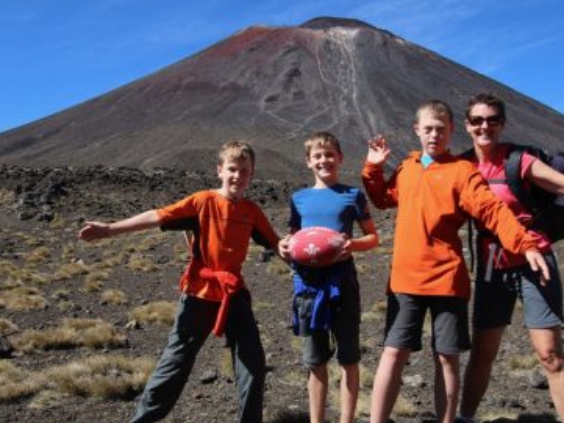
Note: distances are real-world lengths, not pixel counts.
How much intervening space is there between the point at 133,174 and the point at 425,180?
3499 centimetres

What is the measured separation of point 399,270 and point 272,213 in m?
23.2

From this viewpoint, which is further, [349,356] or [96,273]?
[96,273]

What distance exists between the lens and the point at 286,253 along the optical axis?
3.31 m

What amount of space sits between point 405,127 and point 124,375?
69.6 m

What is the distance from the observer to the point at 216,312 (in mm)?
3565

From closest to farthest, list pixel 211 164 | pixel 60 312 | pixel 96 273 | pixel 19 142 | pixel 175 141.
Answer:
pixel 60 312
pixel 96 273
pixel 211 164
pixel 175 141
pixel 19 142

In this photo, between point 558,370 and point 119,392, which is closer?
point 558,370

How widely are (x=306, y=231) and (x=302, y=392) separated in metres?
2.16

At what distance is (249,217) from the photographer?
362 centimetres

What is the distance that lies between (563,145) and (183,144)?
46.4 meters

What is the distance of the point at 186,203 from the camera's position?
3.50 metres

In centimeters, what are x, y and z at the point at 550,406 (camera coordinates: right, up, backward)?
(189, -137, -458)

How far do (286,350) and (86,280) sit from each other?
683 cm

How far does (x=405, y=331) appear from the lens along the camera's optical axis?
3.16 m

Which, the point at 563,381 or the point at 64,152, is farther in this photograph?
the point at 64,152

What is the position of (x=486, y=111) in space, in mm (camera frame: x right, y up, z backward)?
(1040, 509, -3234)

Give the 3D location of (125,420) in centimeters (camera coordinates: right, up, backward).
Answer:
(-103, -138, -434)

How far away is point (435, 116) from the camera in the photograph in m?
3.22

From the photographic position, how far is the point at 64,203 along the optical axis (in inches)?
1055

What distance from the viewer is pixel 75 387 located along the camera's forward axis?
4938mm

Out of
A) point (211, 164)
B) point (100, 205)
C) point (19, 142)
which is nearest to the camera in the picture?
point (100, 205)

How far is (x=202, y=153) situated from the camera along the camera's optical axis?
58.6m
